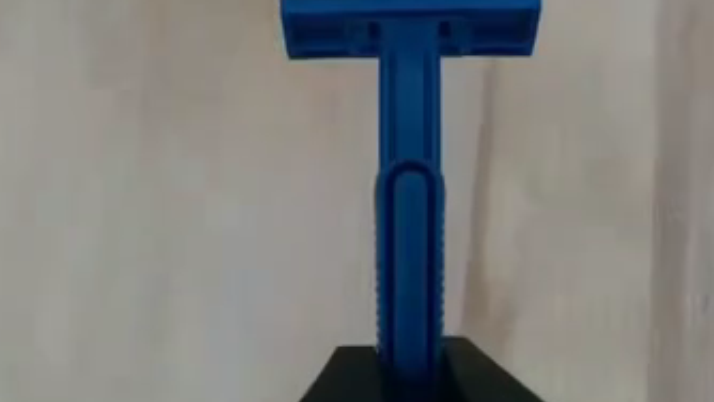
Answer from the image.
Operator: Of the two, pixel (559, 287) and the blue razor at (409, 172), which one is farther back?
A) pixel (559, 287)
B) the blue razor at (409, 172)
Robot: A
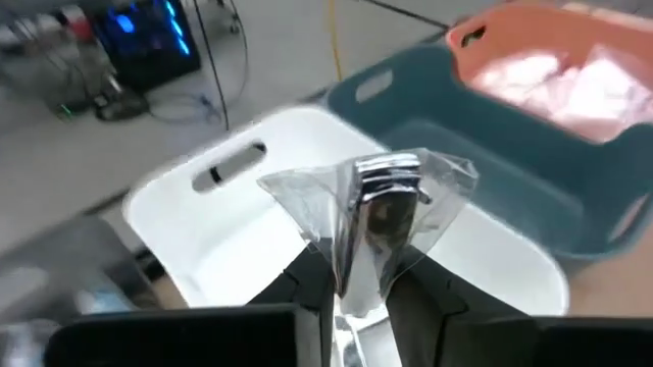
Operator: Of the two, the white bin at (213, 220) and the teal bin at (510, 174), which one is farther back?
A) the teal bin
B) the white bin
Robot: A
